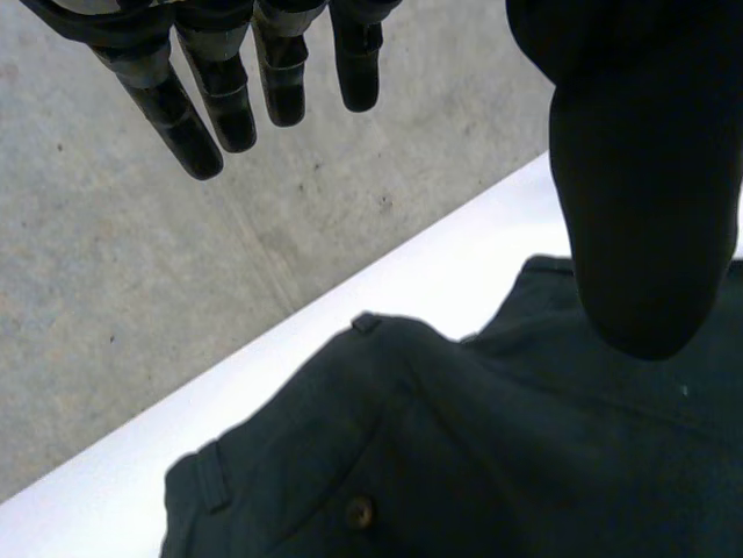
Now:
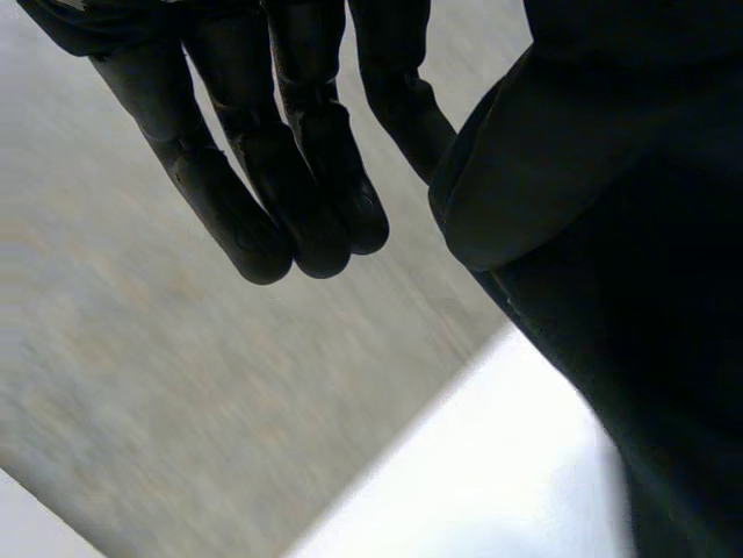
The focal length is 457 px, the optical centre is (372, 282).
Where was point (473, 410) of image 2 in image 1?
[272, 360]
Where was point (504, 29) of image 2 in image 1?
out of view
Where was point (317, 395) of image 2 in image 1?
[81, 311]
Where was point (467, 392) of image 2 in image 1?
[275, 341]
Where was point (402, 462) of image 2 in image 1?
[174, 409]
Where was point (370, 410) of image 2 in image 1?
[152, 344]
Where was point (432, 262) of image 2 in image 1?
[268, 186]
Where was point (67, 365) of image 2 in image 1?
out of view
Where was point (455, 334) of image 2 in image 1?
[280, 276]
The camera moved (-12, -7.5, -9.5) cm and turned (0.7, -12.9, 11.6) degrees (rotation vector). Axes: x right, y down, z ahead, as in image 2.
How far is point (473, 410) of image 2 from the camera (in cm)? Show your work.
Match in image 1: (272, 360)
Lens distortion: small
With the camera's turn undone = (272, 360) rotated by (-0.7, 12.9, -11.6) degrees = (394, 372)
Disparity in x = 394 - 473 = -79 px
Pixels from centre = 394 - 372 = 22 px
Depth = (focal length * move right - pixels from centre * move ahead) / disparity = (457 * (-12) - 22 * (-9.5)) / (-79) = (-5484 - (-209)) / (-79) = -5275 / (-79) = 66.8 cm
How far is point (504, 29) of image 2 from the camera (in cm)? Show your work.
Match in image 1: out of view, so can't triangulate
Depth: about 76.9 cm
